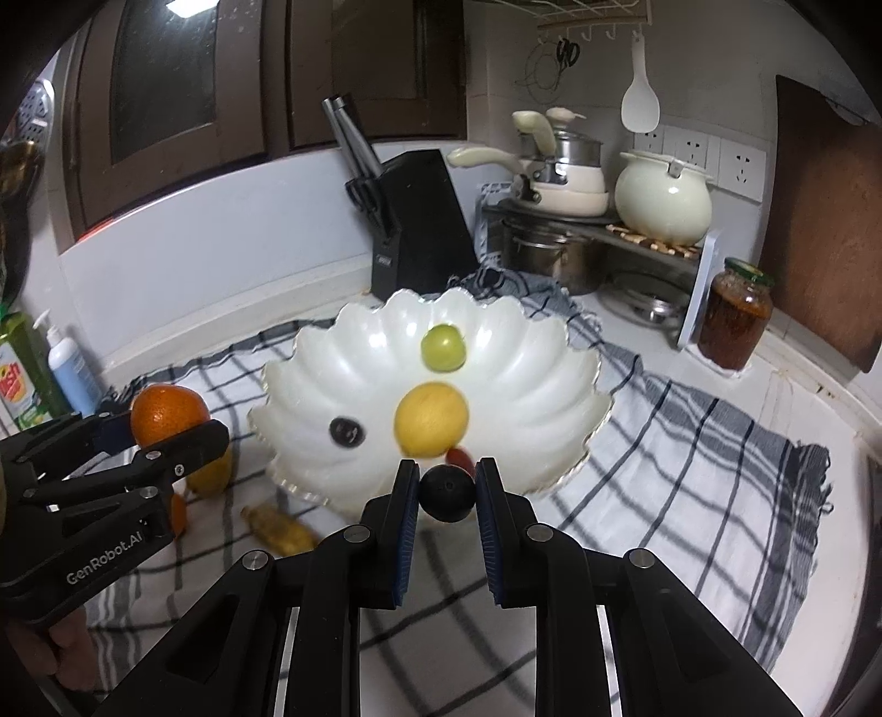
If the camera swivels sideways, in which direction, left or right, does the cream kettle get centred before it is lost? right
Would it be wrong to say the cream kettle is in the left half of the picture? yes
With y measured upward from the image's bottom edge, which of the cream kettle or the yellow lemon comes first when sorting by y ascending? the yellow lemon
